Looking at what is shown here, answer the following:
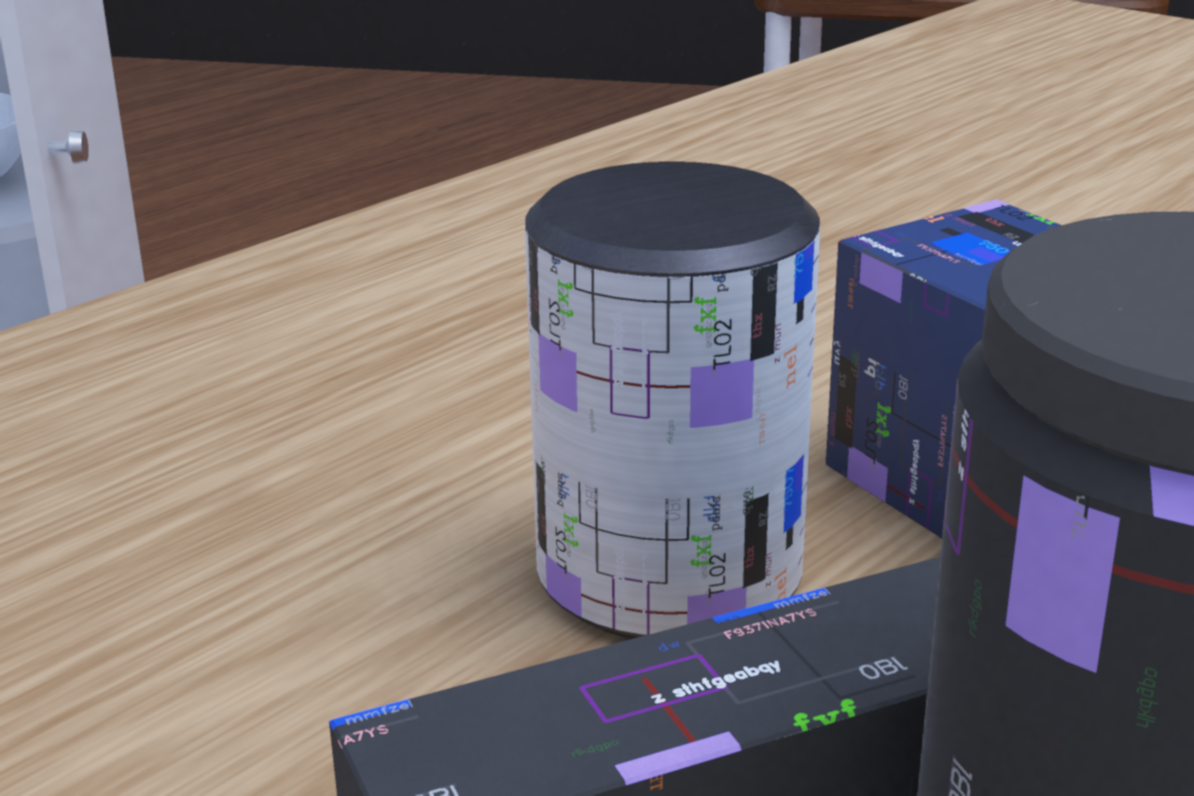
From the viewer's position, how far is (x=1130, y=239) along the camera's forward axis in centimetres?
28.6

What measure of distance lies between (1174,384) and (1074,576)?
0.036 metres

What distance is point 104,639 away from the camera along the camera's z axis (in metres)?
0.429

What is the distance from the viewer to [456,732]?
330mm

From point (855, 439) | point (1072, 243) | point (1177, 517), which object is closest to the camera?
point (1177, 517)

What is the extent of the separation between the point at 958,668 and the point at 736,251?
0.127 meters

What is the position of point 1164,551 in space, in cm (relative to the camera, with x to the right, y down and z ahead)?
(8.5, 2.3, 24.1)

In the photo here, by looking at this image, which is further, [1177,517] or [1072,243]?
[1072,243]

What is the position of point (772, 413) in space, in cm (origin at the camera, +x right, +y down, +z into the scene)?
(4.3, 0.4, 39.9)

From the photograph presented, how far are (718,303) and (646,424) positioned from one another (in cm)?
3.6

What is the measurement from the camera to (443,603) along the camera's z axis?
1.451ft

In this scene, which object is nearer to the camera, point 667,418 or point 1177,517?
point 1177,517

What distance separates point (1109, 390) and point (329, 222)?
20.30 inches

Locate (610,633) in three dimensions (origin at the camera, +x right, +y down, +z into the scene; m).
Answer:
(0.004, 0.062, 0.428)

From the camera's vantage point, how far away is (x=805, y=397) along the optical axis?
1.350 ft

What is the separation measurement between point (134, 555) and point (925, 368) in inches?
9.15

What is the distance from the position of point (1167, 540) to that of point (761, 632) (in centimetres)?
13.3

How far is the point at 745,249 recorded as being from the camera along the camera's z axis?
1.240 feet

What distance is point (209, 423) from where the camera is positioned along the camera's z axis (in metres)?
0.540

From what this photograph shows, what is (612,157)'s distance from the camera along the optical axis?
78.8cm

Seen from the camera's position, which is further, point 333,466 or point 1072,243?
point 333,466

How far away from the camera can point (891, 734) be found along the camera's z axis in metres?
0.341

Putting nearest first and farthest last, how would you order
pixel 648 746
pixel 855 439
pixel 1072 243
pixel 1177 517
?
pixel 1177 517
pixel 1072 243
pixel 648 746
pixel 855 439
